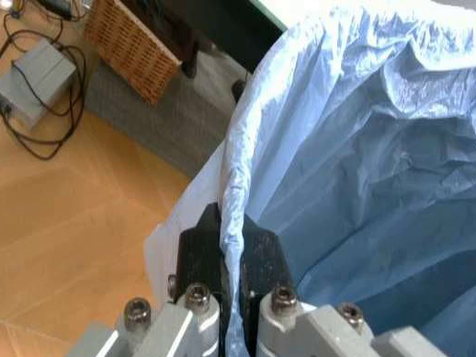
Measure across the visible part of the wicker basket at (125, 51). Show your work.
Physical size ≈ 16.8 cm
Edge pixels: (111, 66), (147, 29)
Size in pixels = √((147 − 111)² + (66 − 29)²) = 52 px
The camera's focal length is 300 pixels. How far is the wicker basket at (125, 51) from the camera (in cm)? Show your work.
Depth = focal length × physical size ÷ size in pixels = 300 × 16.8 ÷ 52 = 96.9 cm
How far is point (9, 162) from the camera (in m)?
0.834
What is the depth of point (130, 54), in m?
0.954
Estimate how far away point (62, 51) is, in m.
1.058
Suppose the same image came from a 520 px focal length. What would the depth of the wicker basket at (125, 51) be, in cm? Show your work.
Depth = focal length × physical size ÷ size in pixels = 520 × 16.8 ÷ 52 = 168.0 cm
